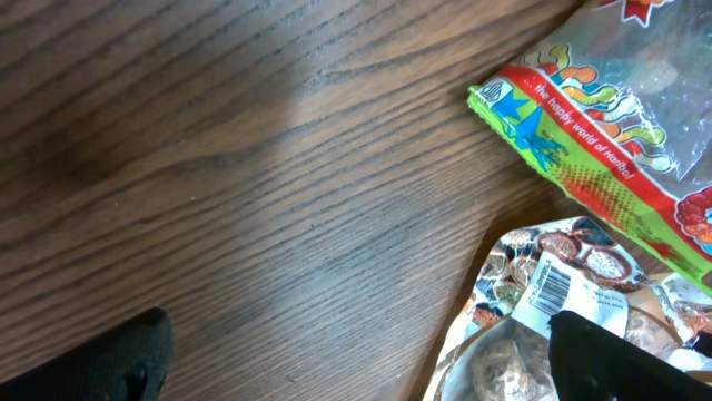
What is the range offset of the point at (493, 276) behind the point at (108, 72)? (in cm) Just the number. 6.9
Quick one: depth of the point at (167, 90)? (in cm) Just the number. 12.2
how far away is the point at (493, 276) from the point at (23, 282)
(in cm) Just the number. 19.8
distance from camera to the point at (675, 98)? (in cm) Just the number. 13.0
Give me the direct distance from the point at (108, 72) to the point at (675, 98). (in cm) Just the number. 19.6
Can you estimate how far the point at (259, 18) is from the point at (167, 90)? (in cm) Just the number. 4.0
